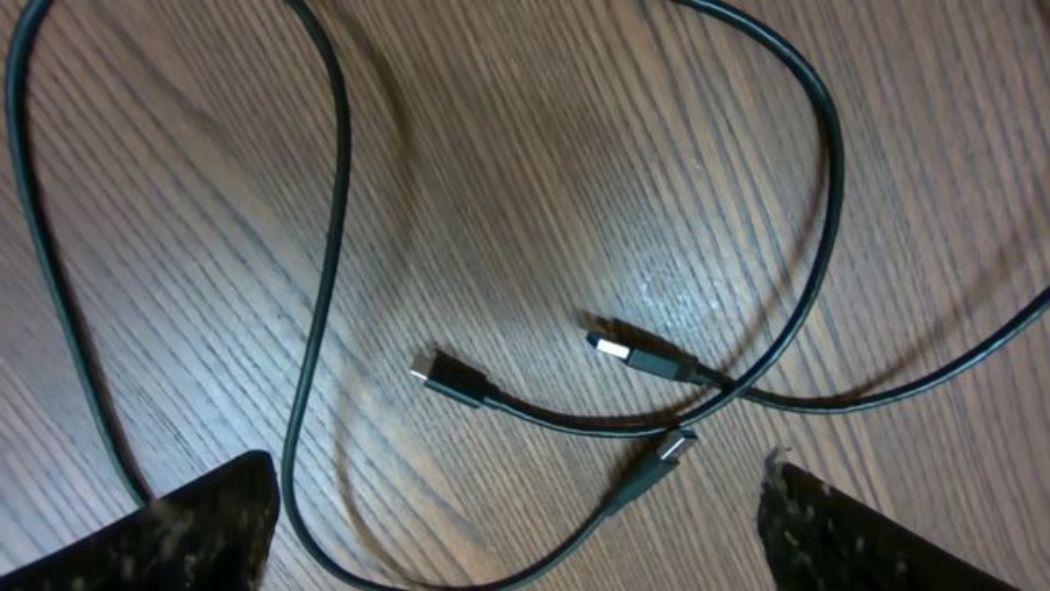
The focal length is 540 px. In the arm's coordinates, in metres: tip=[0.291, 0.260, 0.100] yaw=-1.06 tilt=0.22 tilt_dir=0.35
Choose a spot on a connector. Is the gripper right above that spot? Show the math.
Connector: pixel (447, 375)
Going straight down, the gripper lands at: (514, 319)
Gap right in the picture ≈ -0.025 m
Gap up in the picture ≈ -0.019 m
Picture right, in the arm's axes = (cos(yaw), sin(yaw)) = (cos(-1.06), sin(-1.06)) = (0.489, -0.872)
Picture up, in the arm's axes = (-sin(yaw), cos(yaw)) = (0.872, 0.489)
Move = gap right · picture right + gap up · picture up = -0.025 · (0.489, -0.872) + (-0.019) · (0.872, 0.489) = (-0.029, 0.013) m
Goal = tip + move = (0.291, 0.260) + (-0.029, 0.013) = (0.262, 0.273) m
Distance to move = √((-0.029)² + 0.013²) = 0.032 m
Lined up (within 0.02 m)? 0.032 ≥ 0.02, so no
